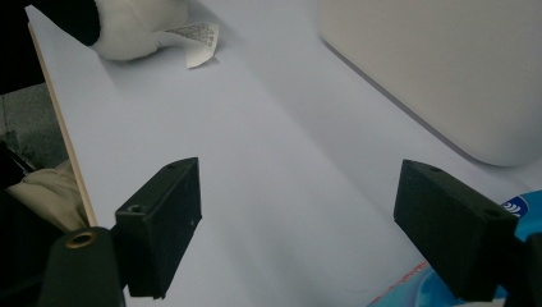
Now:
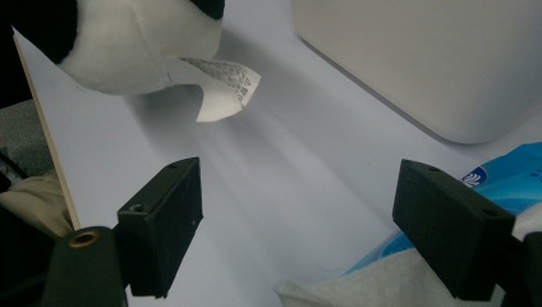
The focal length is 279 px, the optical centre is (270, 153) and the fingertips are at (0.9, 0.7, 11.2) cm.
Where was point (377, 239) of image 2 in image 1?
[405, 265]
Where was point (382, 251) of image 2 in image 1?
[421, 286]
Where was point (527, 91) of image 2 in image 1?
out of view
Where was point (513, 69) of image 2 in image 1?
out of view
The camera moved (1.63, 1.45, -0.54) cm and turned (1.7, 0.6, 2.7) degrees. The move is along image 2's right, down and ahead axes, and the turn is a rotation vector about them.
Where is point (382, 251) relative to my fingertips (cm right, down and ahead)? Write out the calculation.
In image 1: (421, 286)
Lens distortion: small
Corrected for the turn = (421, 286) rotated by (-1.7, -0.6, -2.7) degrees = (426, 288)
Parallax in x = 426 - 382 = 44 px
Pixels from centre = 426 - 270 = 156 px
Depth = (focal length × move right - pixels from centre × move ahead) / parallax = (279 × 1.63 - 156 × (-0.54)) / 44 = (454.77 - (-84.24)) / 44 = 539.01 / 44 = 12.3 cm
Right of the camera = (x - centre x) × depth / focal length = (382 - 270) × 12.3 / 279 = 4.9 cm
Down from the camera = (y - centre y) × depth / focal length = (251 - 153) × 12.3 / 279 = 4.3 cm
From the fingertips = (right, down, depth) - fingertips = (4.9, 4.3, 12.3) - (0.9, 0.7, 11.2) = (4.0, 3.6, 1.1) cm
Between the fingers? no
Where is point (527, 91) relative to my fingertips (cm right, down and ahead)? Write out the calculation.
In image 1: out of view, so can't triangulate
Depth ≈ 17.1 cm
Right of the camera ≈ 15.9 cm
Down from the camera ≈ -3.9 cm
From the fingertips = (right, down, depth) - fingertips = (15.9, -3.9, 17.1) - (0.9, 0.7, 11.2) = (15.0, -4.6, 5.9) cm
Between the fingers? no
